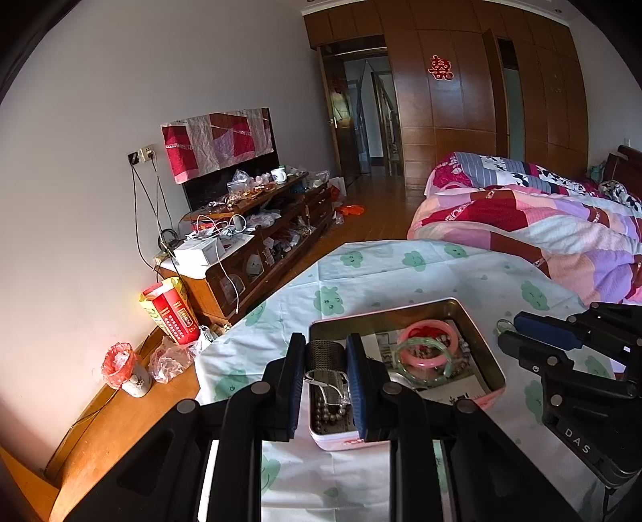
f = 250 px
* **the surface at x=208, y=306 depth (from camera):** 1.2 m
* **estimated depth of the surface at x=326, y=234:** 2.0 m
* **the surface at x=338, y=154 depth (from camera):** 2.9 m
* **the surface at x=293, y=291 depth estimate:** 0.4 m
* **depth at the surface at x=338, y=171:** 3.0 m
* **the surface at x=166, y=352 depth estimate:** 1.0 m
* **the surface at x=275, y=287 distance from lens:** 1.5 m
